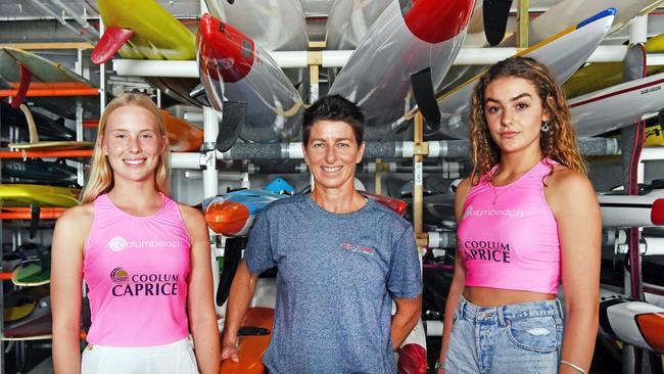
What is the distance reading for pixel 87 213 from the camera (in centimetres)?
118

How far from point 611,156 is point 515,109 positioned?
1695 millimetres

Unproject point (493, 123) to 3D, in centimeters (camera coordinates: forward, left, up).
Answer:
(119, -46, 18)

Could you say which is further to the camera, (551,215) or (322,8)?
(322,8)

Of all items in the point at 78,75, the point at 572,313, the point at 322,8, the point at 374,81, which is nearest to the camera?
the point at 572,313

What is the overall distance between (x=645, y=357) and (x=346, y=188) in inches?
74.2

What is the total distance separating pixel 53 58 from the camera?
3.39 metres

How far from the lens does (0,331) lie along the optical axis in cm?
234

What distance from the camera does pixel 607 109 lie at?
1.94 metres

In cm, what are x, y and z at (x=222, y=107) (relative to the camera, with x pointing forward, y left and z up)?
(167, 44, 32)

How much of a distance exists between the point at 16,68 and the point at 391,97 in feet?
7.23

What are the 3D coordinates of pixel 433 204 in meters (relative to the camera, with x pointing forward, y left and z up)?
(2.47, -0.60, -0.11)

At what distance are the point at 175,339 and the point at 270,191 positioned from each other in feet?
3.34

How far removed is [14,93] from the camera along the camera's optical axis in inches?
91.0

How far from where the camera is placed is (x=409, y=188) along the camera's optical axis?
9.91ft

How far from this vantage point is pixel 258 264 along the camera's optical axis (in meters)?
1.30

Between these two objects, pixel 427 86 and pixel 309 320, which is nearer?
pixel 309 320

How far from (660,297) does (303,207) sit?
2.12 meters

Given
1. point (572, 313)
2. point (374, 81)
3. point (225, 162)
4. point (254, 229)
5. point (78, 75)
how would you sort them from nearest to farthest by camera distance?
point (572, 313)
point (254, 229)
point (374, 81)
point (225, 162)
point (78, 75)

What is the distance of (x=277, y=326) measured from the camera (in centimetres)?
122

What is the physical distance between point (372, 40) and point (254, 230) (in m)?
0.86

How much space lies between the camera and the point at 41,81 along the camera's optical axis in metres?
2.51

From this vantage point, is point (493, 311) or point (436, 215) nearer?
point (493, 311)
